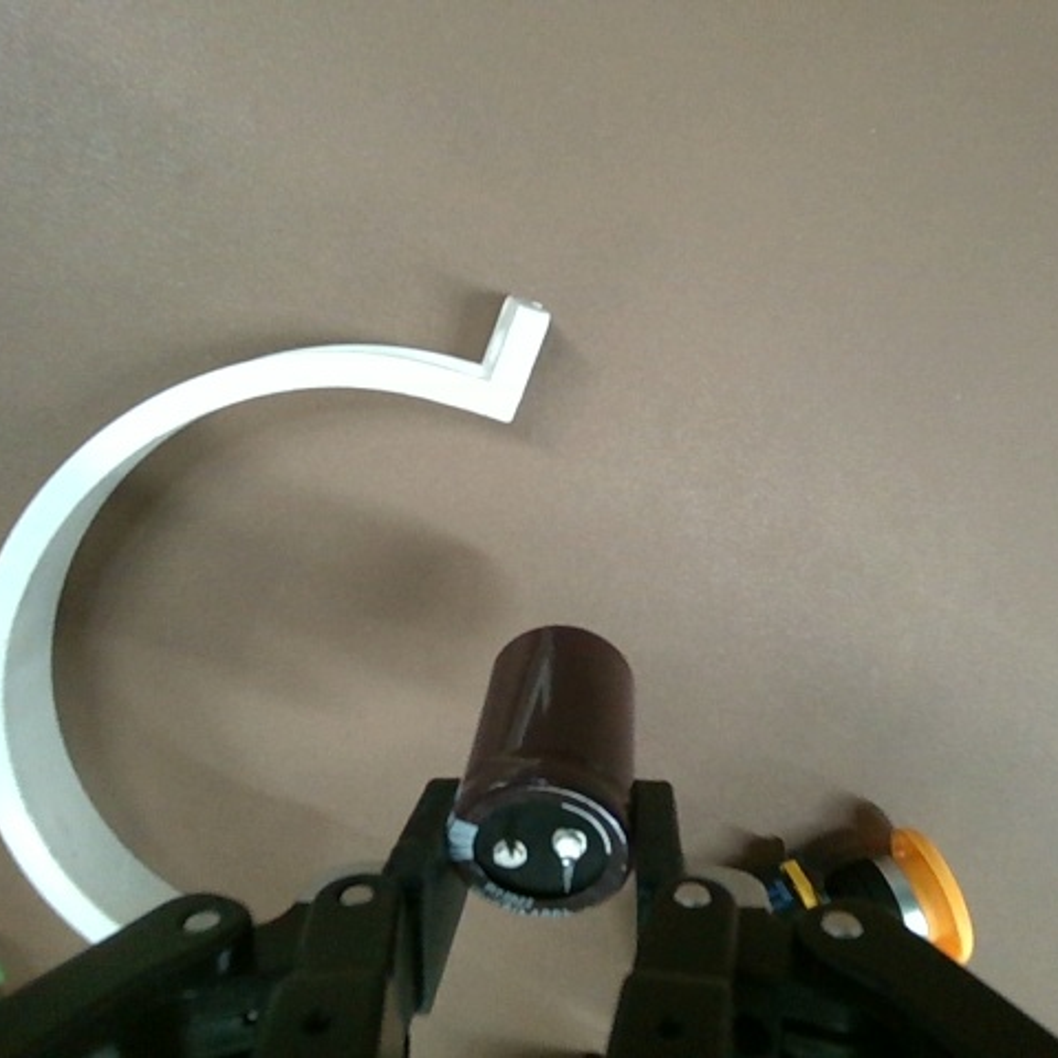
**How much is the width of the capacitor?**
That'd be about 2.8 centimeters.

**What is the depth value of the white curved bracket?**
18.3 centimeters.

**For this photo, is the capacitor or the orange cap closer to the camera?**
The capacitor, I think.

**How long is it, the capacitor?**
Somewhere around 5.4 centimeters.

